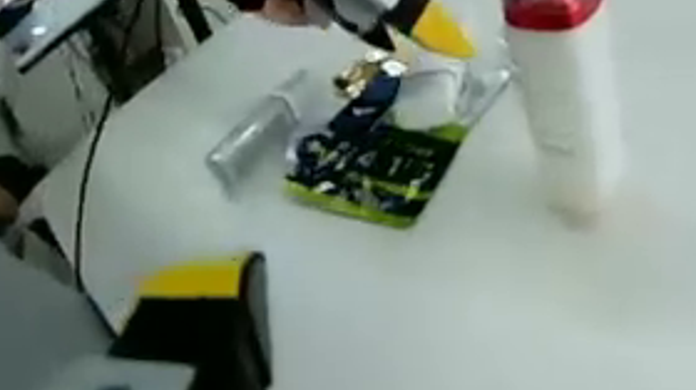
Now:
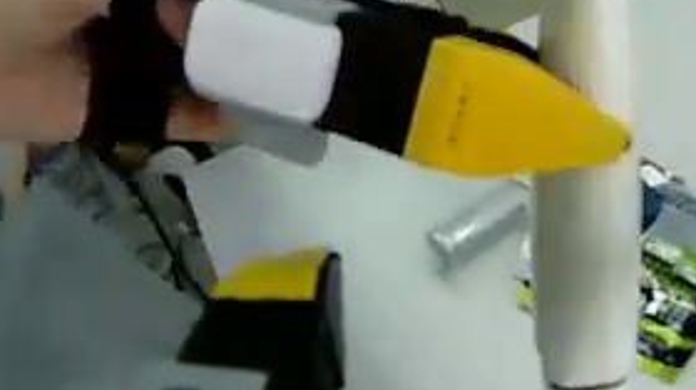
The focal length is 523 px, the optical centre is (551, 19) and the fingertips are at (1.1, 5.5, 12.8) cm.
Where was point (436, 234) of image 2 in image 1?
[212, 157]
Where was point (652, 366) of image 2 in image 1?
[388, 219]
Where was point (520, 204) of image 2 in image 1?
[278, 114]
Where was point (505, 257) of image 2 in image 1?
[276, 162]
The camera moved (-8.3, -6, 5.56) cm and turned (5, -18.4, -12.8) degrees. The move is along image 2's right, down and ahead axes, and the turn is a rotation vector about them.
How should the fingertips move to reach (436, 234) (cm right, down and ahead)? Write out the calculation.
In image 1: (212, 157)
Lens distortion: too large to triangulate
Estimated depth ≈ 32.7 cm
Right of the camera ≈ -7.8 cm
Down from the camera ≈ 14.6 cm
From the fingertips = (right, down, depth) - fingertips = (-7.8, 14.6, 32.7) - (1.1, 5.5, 12.8) = (-8.9, 9.1, 19.9) cm
Between the fingers? no
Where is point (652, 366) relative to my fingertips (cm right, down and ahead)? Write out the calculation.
In image 1: (388, 219)
Lens distortion: too large to triangulate
Estimated depth ≈ 23.6 cm
Right of the camera ≈ 5.5 cm
Down from the camera ≈ 19.0 cm
From the fingertips = (right, down, depth) - fingertips = (5.5, 19.0, 23.6) - (1.1, 5.5, 12.8) = (4.4, 13.5, 10.8) cm
Between the fingers? no
